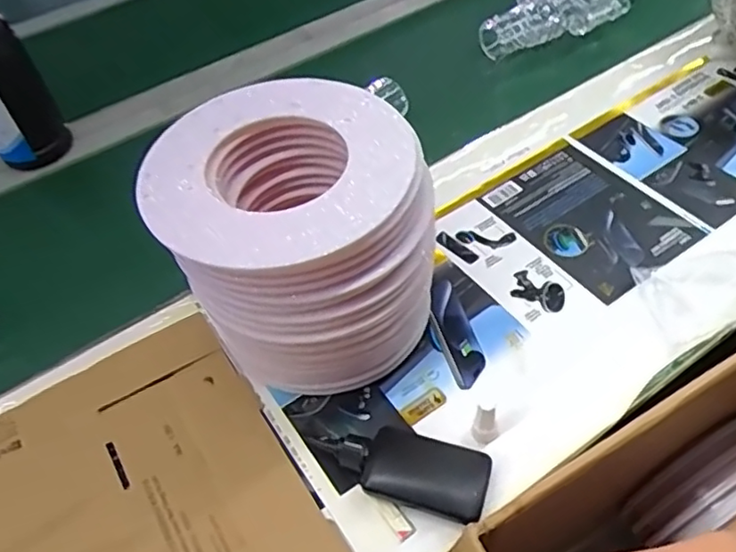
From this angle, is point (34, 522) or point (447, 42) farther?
point (447, 42)

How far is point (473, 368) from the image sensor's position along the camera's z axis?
542mm

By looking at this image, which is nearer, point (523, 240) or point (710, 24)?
point (523, 240)

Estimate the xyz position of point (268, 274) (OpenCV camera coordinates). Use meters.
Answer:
(-0.062, -0.001, 0.386)

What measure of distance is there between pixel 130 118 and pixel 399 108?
14.38 inches

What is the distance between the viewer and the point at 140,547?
445 mm

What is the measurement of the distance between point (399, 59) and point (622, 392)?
0.676m

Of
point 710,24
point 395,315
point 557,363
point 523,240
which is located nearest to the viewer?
point 395,315

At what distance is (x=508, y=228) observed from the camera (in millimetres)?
646

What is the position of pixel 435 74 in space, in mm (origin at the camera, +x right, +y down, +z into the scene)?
(114, -343, 1059)

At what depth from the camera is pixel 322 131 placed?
1.539ft

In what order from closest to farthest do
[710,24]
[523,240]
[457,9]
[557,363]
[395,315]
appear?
[395,315]
[557,363]
[523,240]
[710,24]
[457,9]

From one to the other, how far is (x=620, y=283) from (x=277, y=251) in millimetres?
335

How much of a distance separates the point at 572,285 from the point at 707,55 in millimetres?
435

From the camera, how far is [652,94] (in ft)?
2.519

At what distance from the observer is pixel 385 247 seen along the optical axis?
16.12 inches

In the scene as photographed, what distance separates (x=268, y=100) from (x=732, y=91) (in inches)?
22.98

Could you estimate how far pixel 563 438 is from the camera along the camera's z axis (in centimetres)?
49.0

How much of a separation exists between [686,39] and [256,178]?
626mm

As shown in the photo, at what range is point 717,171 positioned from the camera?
2.203 ft

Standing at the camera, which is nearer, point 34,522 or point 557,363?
point 34,522

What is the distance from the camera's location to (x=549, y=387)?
516 mm

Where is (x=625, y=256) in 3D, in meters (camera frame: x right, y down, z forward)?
(0.252, -0.019, 0.609)
